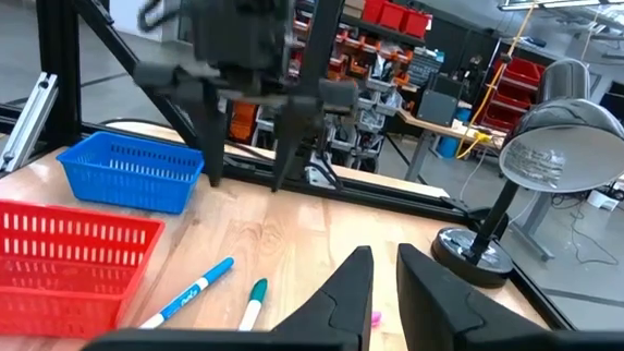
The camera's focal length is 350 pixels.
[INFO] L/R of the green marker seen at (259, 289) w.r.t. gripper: left
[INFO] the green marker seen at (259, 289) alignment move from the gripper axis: left 10 centimetres, then down 17 centimetres
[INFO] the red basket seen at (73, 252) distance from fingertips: 36 centimetres
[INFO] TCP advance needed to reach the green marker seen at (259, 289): 22 centimetres
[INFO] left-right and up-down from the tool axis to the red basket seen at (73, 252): left 28 centimetres, then down 11 centimetres
